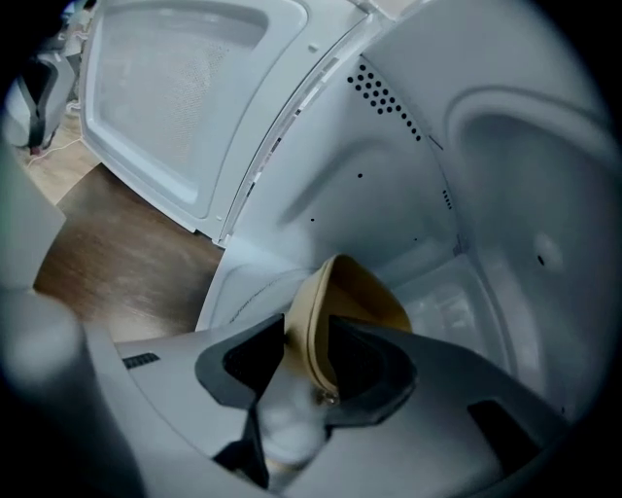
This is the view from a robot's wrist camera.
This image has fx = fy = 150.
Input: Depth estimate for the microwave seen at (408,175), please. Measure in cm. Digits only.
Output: 9.6
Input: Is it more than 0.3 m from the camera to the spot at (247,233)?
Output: No.
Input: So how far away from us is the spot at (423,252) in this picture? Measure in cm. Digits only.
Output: 15.3
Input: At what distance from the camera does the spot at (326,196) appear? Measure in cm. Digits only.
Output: 12.0
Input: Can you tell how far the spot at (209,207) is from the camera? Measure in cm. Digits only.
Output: 12.4
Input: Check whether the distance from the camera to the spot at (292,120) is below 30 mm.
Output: No.
